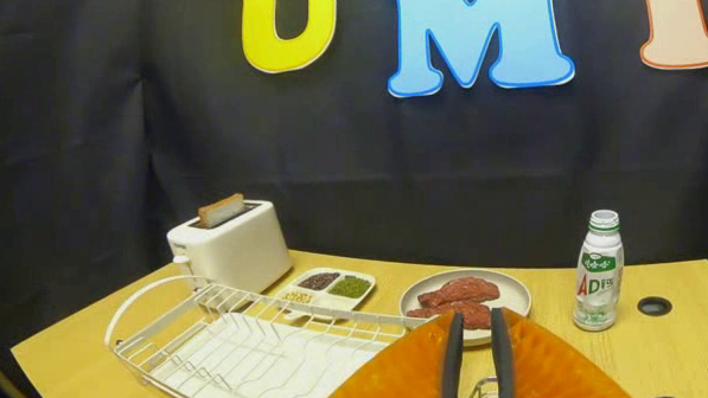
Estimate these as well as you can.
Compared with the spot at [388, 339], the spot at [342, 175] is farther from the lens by 300 mm.
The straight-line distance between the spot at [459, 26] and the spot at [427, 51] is 79 mm.
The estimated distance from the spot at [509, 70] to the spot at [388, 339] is 527 mm.
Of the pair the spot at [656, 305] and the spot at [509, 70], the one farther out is the spot at [509, 70].
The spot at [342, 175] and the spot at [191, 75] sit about 568 mm from each other.
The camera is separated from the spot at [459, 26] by 602 mm.
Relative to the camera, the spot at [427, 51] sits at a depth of 648 mm.
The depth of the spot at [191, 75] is 970 mm.
